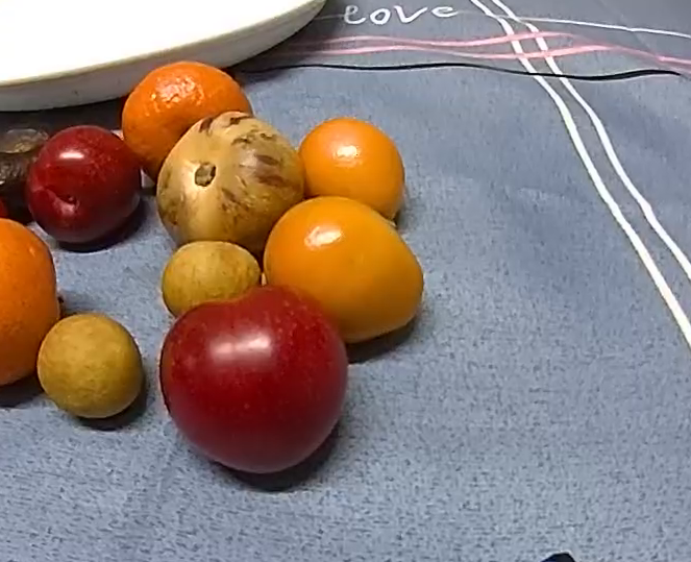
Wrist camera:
[INFO] point (416, 419) depth estimate: 15.6cm.
[INFO] range to the red apple seen at (253, 379): 12.5cm.
[INFO] est. distance the red apple seen at (253, 379) to the orange-yellow fruit seen at (342, 266): 4.2cm.
